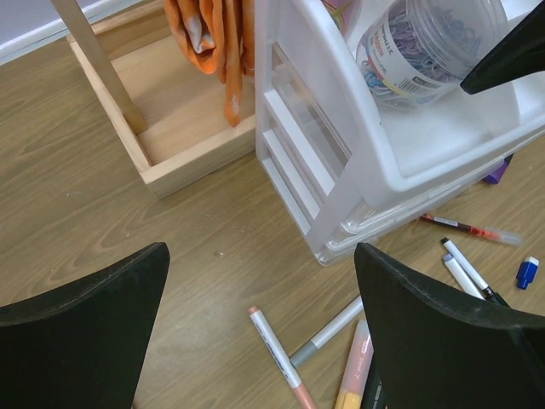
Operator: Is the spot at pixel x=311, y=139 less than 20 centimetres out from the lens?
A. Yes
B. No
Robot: B
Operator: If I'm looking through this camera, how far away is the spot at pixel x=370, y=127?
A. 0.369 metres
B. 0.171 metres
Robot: B
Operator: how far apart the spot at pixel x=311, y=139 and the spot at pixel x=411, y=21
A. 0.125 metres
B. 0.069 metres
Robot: A
